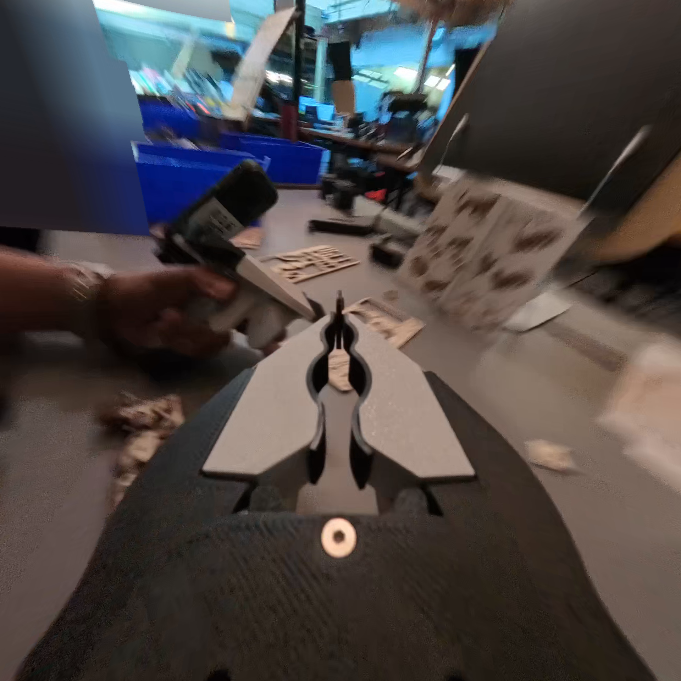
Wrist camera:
Less than 330cm from the camera: is that where the spot at (280, 65) is? (Y/N) N
Pick the farther one: the spot at (283, 15) or the spot at (662, 446). Tell me briefly. Probably the spot at (283, 15).
From where this photo was taken, how far away is the spot at (418, 453)? Tell me briefly. I'd say 6.9cm.
Distance of the spot at (678, 626) from the lens? Tell me briefly. It's 16.8cm away.
Is it the case that the spot at (57, 442) lies farther from the camera than the spot at (413, 552)? (Y/N) Y
For the log: distance between the spot at (413, 552) and the spot at (662, 446)? Tell me briefly. 38.0cm or so.
What's the spatial distance between the spot at (57, 442) and the spot at (283, 15)? Tell me briefly. Around 151.0cm.
